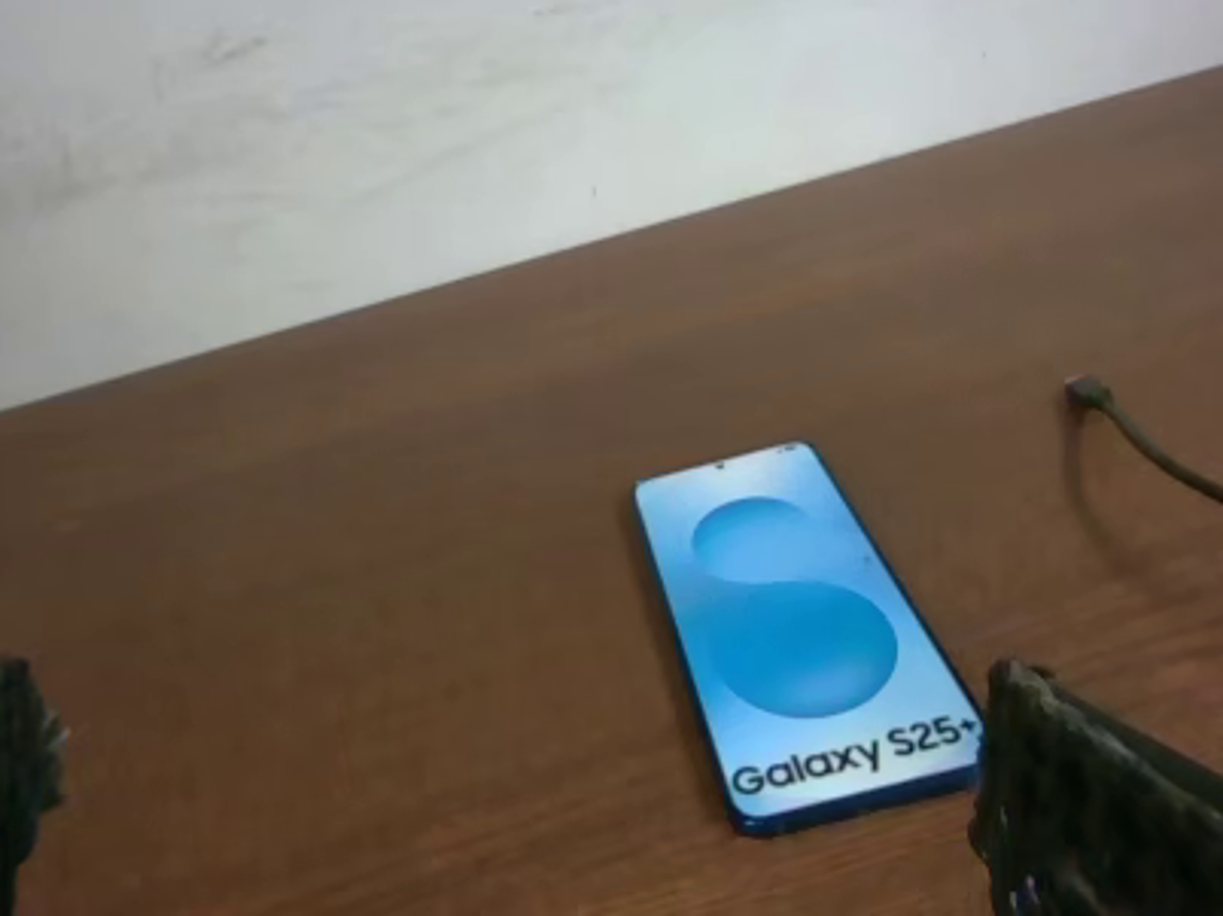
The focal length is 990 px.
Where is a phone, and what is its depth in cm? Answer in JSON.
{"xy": [838, 707], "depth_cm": 28.6}
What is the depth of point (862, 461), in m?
0.39
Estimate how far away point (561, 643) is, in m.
0.34
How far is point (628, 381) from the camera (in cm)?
48.1
